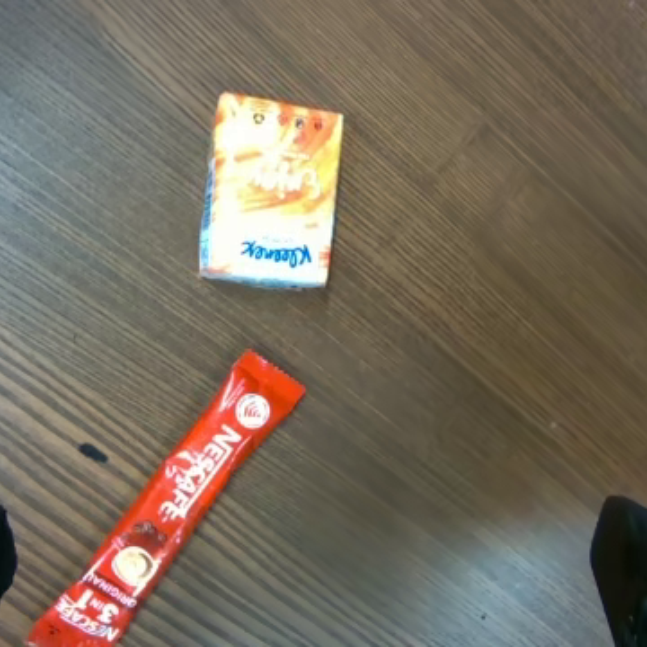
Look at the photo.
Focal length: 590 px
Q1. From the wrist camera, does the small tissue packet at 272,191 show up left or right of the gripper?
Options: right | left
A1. left

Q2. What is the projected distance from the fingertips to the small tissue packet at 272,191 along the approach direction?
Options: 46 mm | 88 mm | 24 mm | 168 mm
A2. 168 mm

